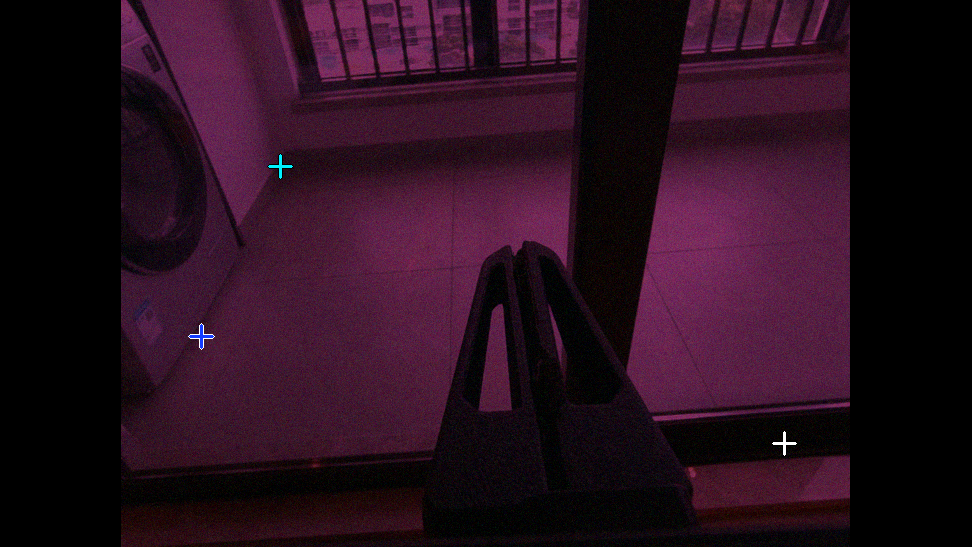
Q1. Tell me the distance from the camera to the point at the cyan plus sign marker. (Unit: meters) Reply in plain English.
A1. The point at the cyan plus sign marker sits 2.08 m from the camera.

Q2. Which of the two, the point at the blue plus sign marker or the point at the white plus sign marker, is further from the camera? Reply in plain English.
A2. Of the point at the blue plus sign marker and the point at the white plus sign marker, the one farther from the camera is the point at the blue plus sign marker.

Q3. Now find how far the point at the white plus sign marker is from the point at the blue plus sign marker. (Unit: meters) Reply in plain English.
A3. The actual distance between the point at the blue plus sign marker and the point at the white plus sign marker is close to 1.51 m.

